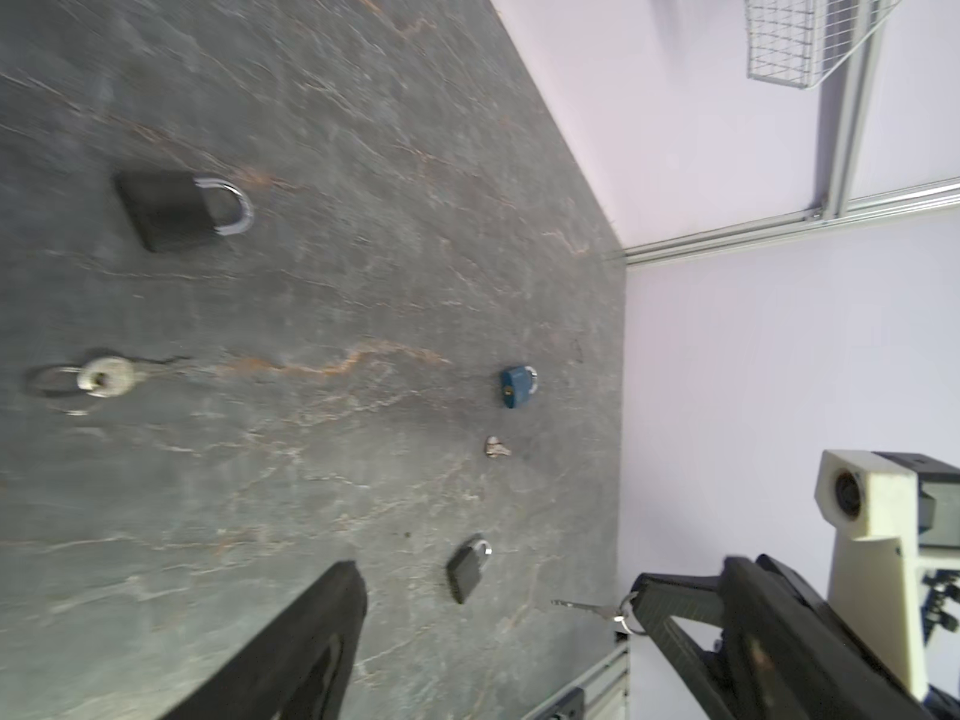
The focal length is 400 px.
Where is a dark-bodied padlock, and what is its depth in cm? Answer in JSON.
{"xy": [163, 196], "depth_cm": 18.5}
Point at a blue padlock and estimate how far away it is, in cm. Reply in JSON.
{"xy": [519, 378], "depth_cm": 43.9}
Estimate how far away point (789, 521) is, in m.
0.672
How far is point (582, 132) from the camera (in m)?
0.667
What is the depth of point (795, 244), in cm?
79.3
